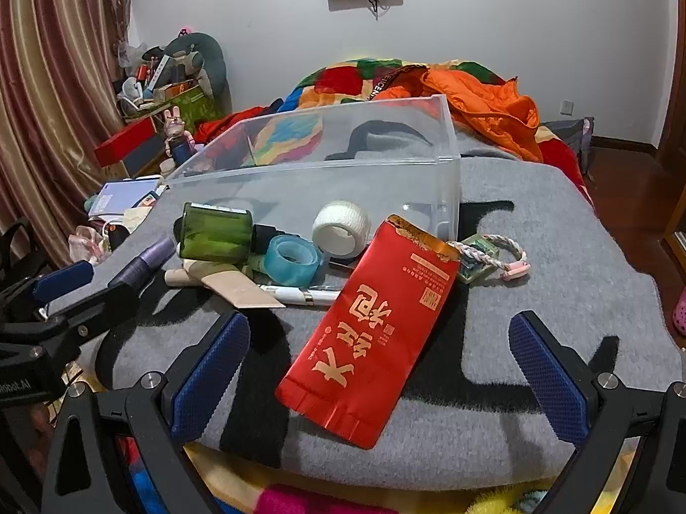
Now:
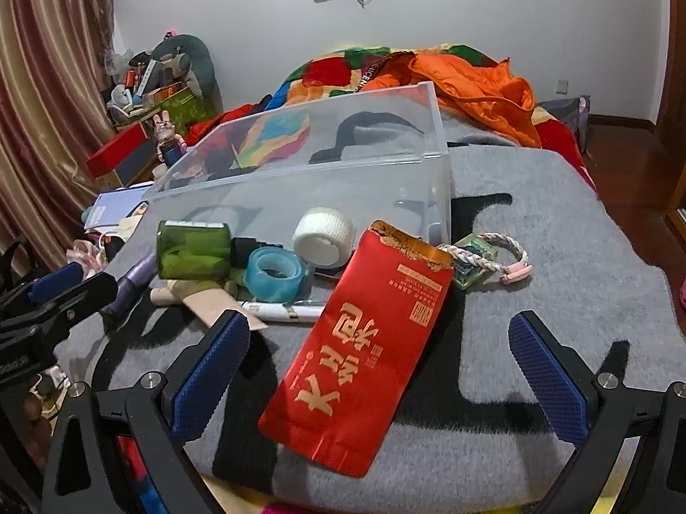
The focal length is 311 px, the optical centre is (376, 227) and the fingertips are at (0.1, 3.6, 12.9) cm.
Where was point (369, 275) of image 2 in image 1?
[384, 261]
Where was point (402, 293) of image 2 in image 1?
[414, 279]
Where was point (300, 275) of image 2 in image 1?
[316, 263]
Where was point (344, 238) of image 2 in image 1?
[360, 230]
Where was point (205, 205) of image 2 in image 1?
[220, 197]
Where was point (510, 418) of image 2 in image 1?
[509, 399]
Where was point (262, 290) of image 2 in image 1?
[280, 273]
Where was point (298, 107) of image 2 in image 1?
[310, 111]
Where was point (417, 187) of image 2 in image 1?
[428, 190]
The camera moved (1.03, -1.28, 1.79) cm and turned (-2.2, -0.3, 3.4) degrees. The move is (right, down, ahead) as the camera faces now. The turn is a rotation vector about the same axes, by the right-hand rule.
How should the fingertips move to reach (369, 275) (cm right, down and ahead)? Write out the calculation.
In image 1: (384, 261)
Lens distortion: small
Corrected for the turn = (384, 261) rotated by (2.2, 0.3, -3.4) degrees = (387, 248)
Parallax in y = 248 - 275 = -27 px
Pixels from centre = 248 - 227 = 21 px
Depth = (focal length · move down - pixels from centre · move ahead) / parallax = (311 · (-1.28) - 21 · 1.79) / (-27) = (-398.08 - 37.59) / (-27) = -435.67 / (-27) = 16.1 cm
Right of the camera = (x - centre x) · depth / focal length = (369 - 376) · 16.1 / 311 = -0.4 cm
Down from the camera = (y - centre y) · depth / focal length = (275 - 227) · 16.1 / 311 = 2.5 cm
From the fingertips = (right, down, depth) - fingertips = (-0.4, 2.5, 16.1) - (0.1, 3.6, 12.9) = (-0.5, -1.1, 3.2) cm
Between the fingers? no
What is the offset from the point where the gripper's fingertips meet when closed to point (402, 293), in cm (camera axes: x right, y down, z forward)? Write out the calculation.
In image 1: (414, 279)
Lens distortion: small
Corrected for the turn = (414, 279) rotated by (2.2, 0.3, -3.4) degrees = (418, 264)
Parallax in y = 264 - 293 = -29 px
Pixels from centre = 264 - 227 = 37 px
Depth = (focal length · move down - pixels from centre · move ahead) / parallax = (311 · (-1.28) - 37 · 1.79) / (-29) = (-398.08 - 66.23) / (-29) = -464.31 / (-29) = 16.0 cm
Right of the camera = (x - centre x) · depth / focal length = (402 - 376) · 16.0 / 311 = 1.3 cm
Down from the camera = (y - centre y) · depth / focal length = (293 - 227) · 16.0 / 311 = 3.4 cm
From the fingertips = (right, down, depth) - fingertips = (1.3, 3.4, 16.0) - (0.1, 3.6, 12.9) = (1.2, -0.2, 3.1) cm
Between the fingers? no
